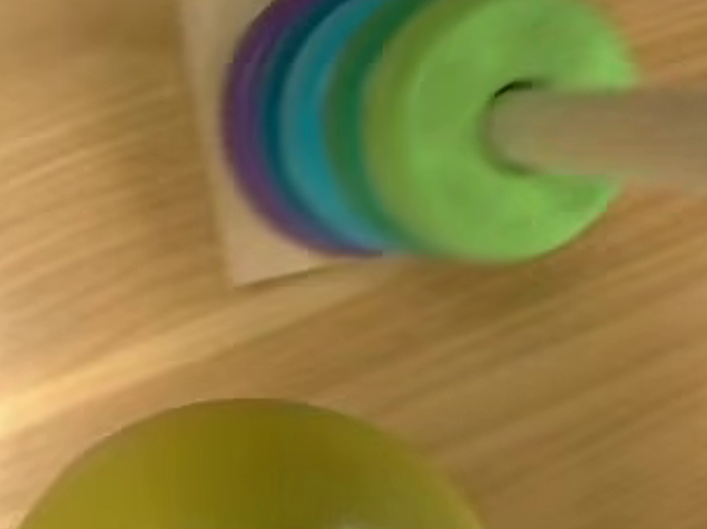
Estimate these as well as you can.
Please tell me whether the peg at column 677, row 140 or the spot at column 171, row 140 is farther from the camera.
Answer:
the spot at column 171, row 140
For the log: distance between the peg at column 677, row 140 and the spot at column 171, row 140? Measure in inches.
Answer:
6.9 in
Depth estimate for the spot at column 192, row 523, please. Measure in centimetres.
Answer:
6.9 cm
